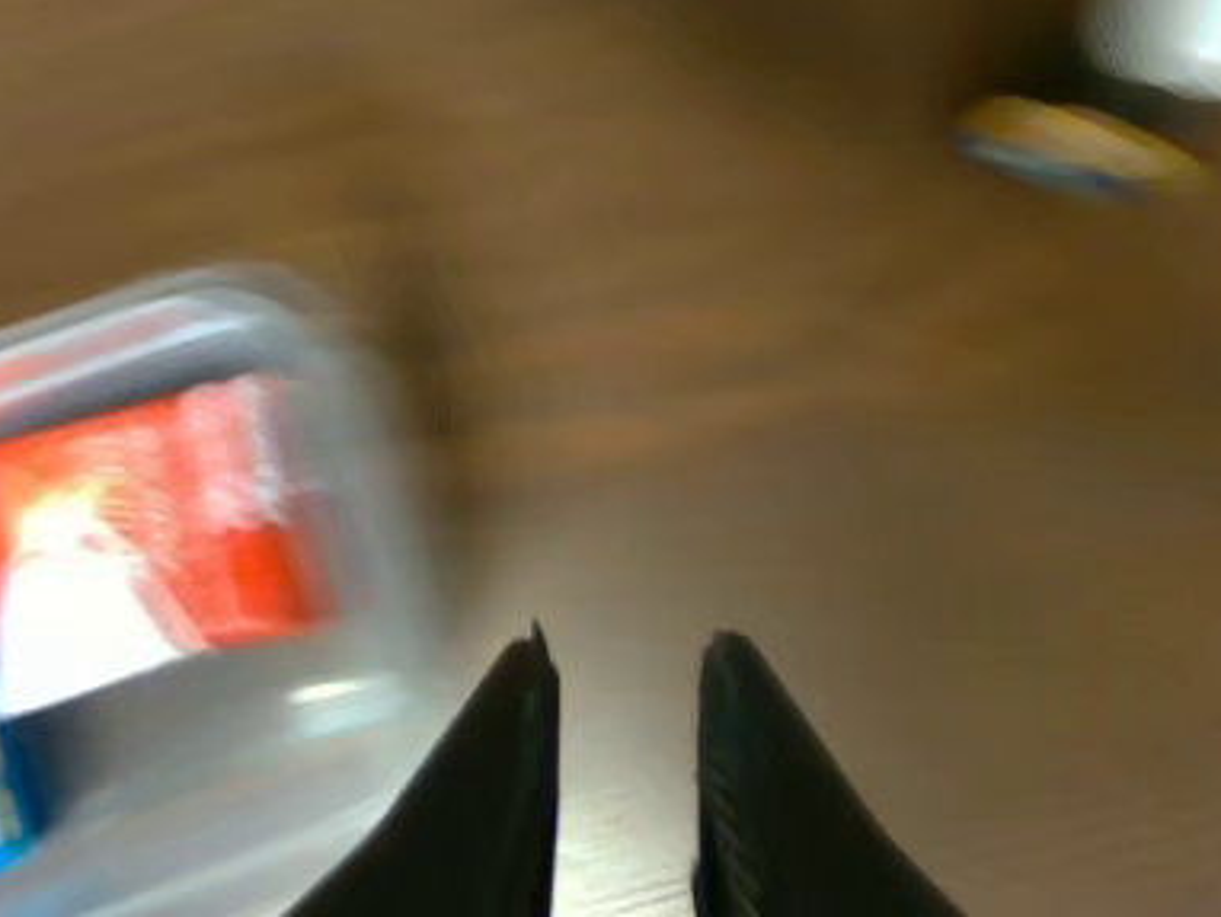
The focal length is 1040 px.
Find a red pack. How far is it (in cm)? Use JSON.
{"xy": [129, 512], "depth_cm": 27.4}
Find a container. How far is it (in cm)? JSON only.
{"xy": [222, 768], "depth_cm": 30.4}
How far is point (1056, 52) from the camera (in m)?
0.32
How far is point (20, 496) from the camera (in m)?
0.28
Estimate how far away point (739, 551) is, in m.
0.31
